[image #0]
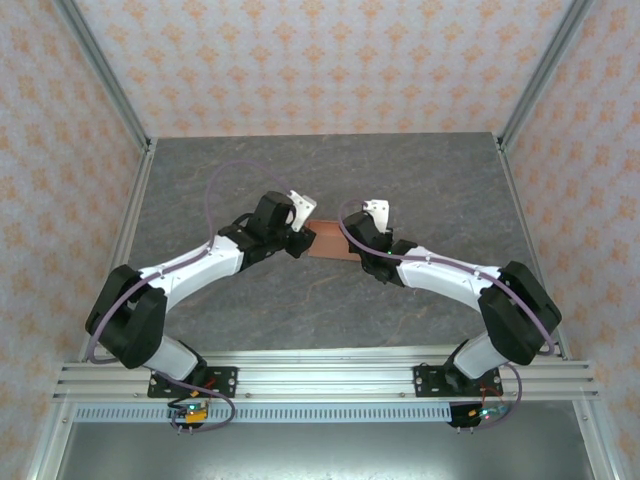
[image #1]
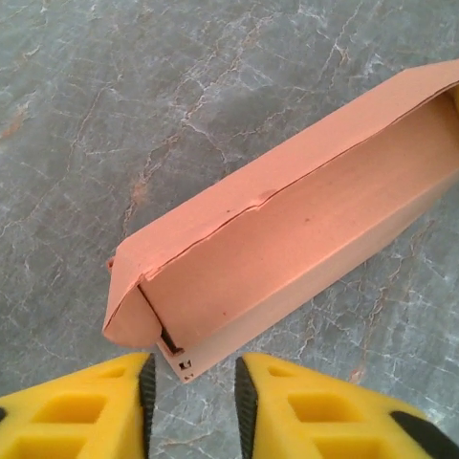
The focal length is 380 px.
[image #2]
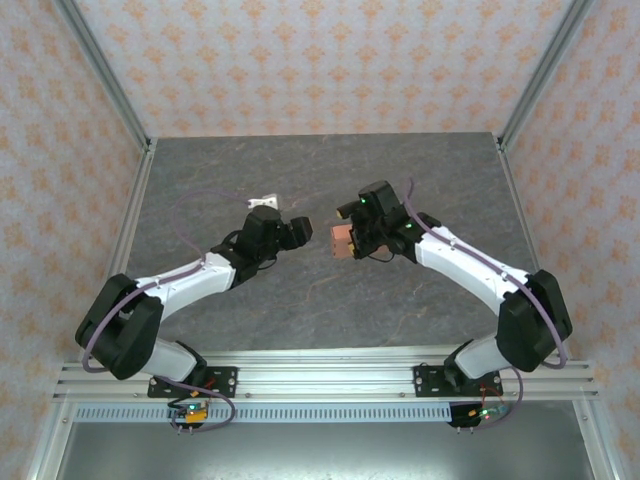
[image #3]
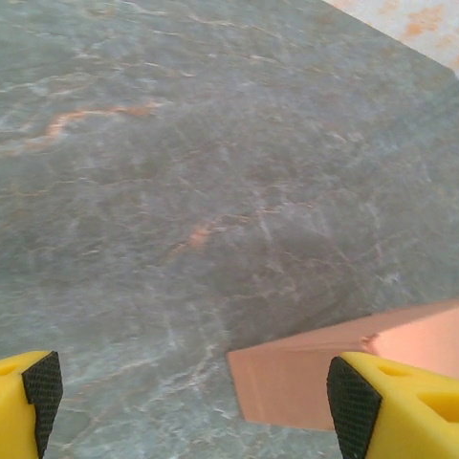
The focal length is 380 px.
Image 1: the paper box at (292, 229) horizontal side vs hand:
right
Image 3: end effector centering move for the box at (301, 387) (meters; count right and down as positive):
[0.052, 0.079]
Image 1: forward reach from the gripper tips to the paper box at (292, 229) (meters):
0.045
